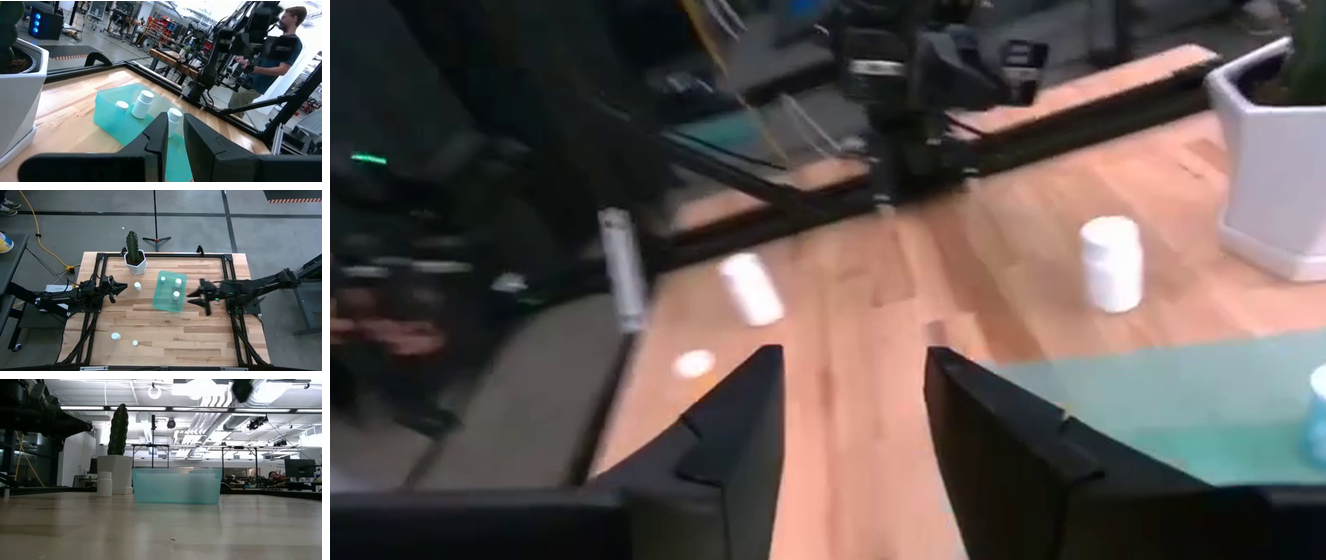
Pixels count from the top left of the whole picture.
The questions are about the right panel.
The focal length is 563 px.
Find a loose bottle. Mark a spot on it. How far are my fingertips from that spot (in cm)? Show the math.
Where the fingertips would meet: at (863, 365), depth ≈ 10.9 cm
Loose bottle: at (1110, 261), depth ≈ 42.7 cm
Forward = object depth - fingertip depth = 42.7 - 10.9 = 31.8 cm
Right of the fingertips ≈ 22.1 cm
Down from the fingertips ≈ -2.5 cm
Straight-line distance = √(forward² + right² + down²) = √(31.8² + 22.1² + (-2.5)²) = 38.8 cm
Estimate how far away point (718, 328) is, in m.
0.627
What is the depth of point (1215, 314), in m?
0.423
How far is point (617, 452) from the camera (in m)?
0.520
